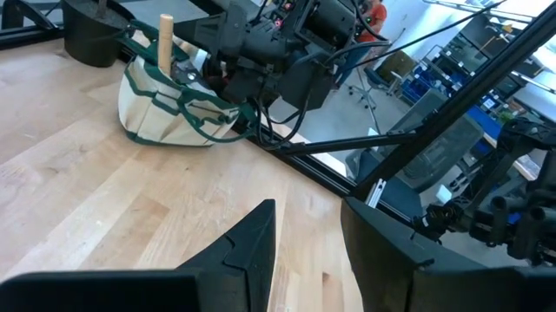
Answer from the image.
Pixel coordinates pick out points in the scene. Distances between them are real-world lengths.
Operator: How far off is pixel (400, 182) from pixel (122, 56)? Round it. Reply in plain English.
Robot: Pixel (122, 56) and pixel (400, 182) sit about 182 cm from each other.
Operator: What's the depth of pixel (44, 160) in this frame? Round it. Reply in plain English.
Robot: From where the picture was taken, pixel (44, 160) is about 35 cm away.
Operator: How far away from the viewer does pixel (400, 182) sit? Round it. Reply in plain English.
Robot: Pixel (400, 182) appears at a camera distance of 194 cm.
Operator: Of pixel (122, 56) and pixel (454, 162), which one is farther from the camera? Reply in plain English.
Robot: Looking at pixel (454, 162) and pixel (122, 56), the one further back is pixel (454, 162).
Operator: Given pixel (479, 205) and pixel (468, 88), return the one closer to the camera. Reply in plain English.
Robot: Comparing pixel (479, 205) with pixel (468, 88), the nearer to the camera is pixel (468, 88).
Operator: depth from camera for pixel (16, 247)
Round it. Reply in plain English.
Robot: Along the camera's viewing axis, pixel (16, 247) is 28 cm out.
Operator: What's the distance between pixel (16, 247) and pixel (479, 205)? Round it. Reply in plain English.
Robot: As the crow flies, pixel (16, 247) to pixel (479, 205) is 85 cm.
